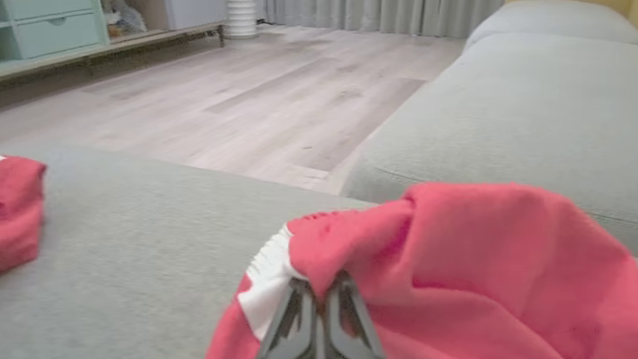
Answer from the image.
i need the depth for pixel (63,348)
approx. 22cm
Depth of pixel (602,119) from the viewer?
approx. 60cm
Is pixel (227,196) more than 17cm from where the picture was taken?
yes
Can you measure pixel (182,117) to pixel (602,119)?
approx. 150cm
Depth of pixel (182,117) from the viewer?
approx. 177cm
